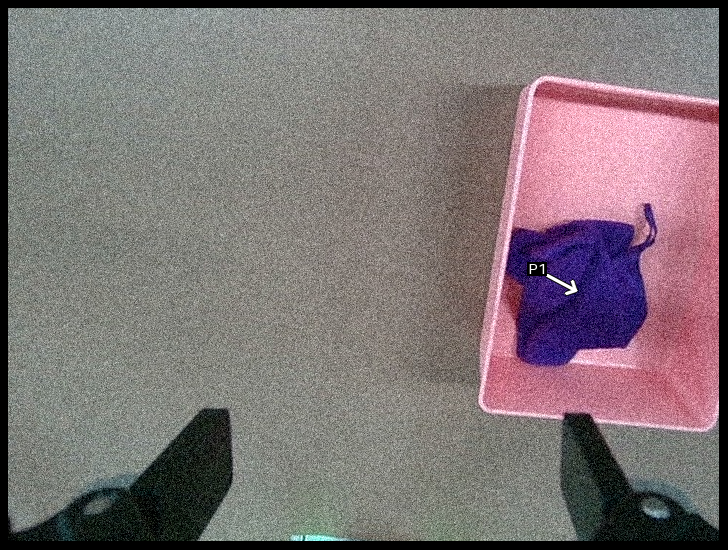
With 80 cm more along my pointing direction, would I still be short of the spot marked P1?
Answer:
Nope.
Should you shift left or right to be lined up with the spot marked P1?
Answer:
right
